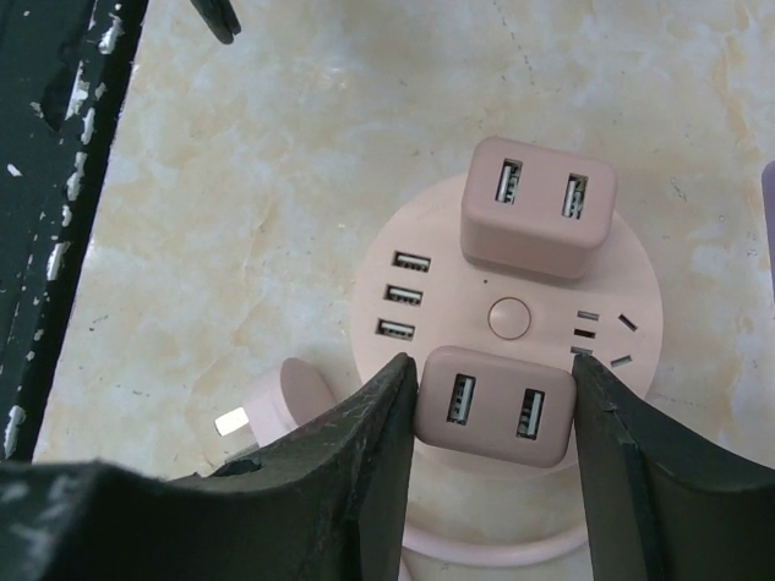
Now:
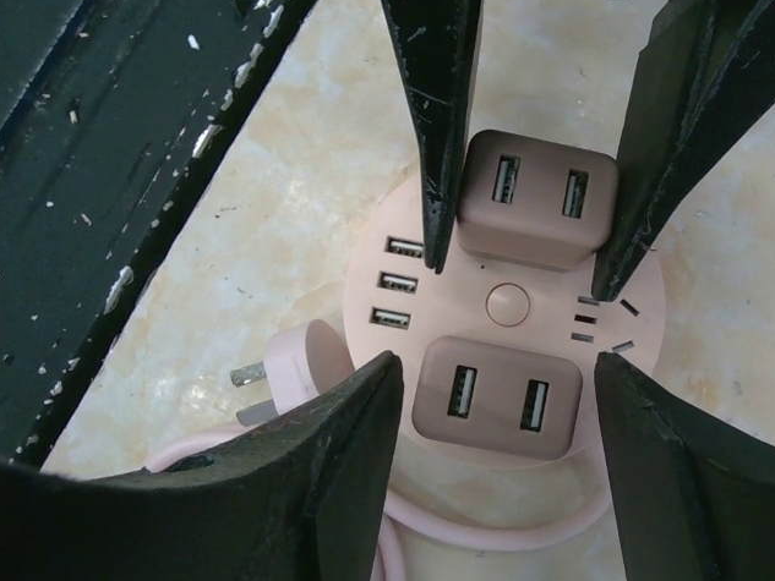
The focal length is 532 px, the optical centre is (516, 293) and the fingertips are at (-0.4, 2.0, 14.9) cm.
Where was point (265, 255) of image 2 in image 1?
[150, 352]
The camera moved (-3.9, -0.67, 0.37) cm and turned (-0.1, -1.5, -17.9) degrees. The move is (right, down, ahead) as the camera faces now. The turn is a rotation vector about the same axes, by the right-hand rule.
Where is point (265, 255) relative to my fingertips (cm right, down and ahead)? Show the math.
In image 1: (150, 352)
Lens distortion: small
Without the rotation = (150, 352) rotated by (0.1, 1.5, 17.9) degrees = (170, 239)
Disparity in x = 170 − 265 = -95 px
Pixels from centre = 170 − 516 = -346 px
Depth = (focal length × move right − pixels from centre × move ahead) / disparity = (532 × (-3.9) − (-346) × 0.37) / (-95) = (-2074.8 − (-128.02)) / (-95) = -1946.78 / (-95) = 20.5 cm
Right of the camera = (x − centre x) × depth / focal length = (265 − 516) × 20.5 / 532 = -9.7 cm
Down from the camera = (y − centre y) × depth / focal length = (255 − 293) × 20.5 / 532 = -1.5 cm
Offset = (right, down, depth) − fingertips = (-9.7, -1.5, 20.5) − (-0.4, 2.0, 14.9) = (-9.3, -3.5, 5.6) cm
Would the fingertips close on that exact spot? no
